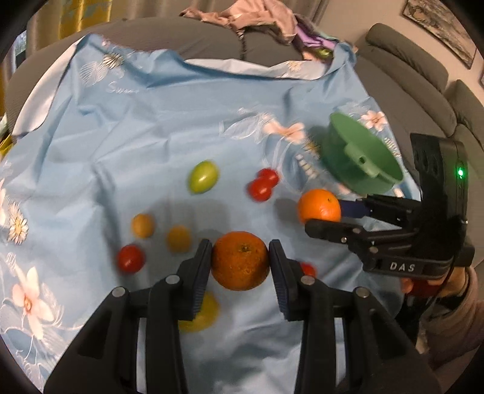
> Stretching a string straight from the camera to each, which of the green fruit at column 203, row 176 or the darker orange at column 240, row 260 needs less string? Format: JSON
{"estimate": "the darker orange"}
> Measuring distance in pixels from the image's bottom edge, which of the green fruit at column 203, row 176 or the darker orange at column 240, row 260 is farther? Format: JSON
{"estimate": "the green fruit"}
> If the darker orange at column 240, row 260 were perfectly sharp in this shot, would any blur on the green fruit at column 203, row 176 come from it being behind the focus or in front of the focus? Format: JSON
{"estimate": "behind the focus"}
